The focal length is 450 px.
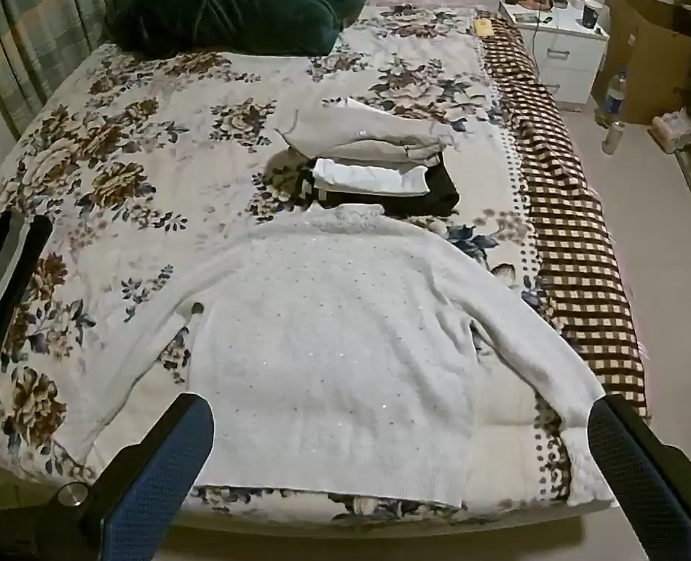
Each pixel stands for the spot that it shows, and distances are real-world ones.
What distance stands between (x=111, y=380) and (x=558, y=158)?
0.893m

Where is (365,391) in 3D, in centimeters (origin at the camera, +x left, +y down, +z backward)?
(-2.4, 14.8, -58.7)

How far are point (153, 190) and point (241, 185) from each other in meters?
0.204

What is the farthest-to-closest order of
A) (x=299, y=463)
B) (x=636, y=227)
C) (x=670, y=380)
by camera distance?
(x=636, y=227) → (x=670, y=380) → (x=299, y=463)

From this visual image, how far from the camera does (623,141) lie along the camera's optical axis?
172.6cm

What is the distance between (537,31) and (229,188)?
1438mm

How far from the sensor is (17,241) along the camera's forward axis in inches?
34.22

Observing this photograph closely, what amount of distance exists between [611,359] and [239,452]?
0.516m

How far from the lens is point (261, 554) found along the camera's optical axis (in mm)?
949

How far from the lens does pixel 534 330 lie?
54.9 cm

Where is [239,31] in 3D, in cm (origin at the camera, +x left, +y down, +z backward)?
(35.8, -77.9, -124.4)

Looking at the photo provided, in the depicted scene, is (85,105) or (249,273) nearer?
(249,273)

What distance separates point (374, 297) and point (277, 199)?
32.6 cm

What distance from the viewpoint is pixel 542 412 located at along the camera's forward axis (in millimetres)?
512

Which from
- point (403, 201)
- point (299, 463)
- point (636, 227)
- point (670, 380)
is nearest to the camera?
point (299, 463)

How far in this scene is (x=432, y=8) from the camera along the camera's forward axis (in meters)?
1.488

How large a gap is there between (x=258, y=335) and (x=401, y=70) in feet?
2.879

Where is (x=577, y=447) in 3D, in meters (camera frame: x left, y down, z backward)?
(-0.278, 0.209, -0.470)

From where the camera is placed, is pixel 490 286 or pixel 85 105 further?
pixel 85 105

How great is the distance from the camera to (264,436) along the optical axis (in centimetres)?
58.8

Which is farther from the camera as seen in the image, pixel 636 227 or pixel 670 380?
pixel 636 227

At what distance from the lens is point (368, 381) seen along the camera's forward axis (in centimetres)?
59.3

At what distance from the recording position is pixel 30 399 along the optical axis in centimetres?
62.7
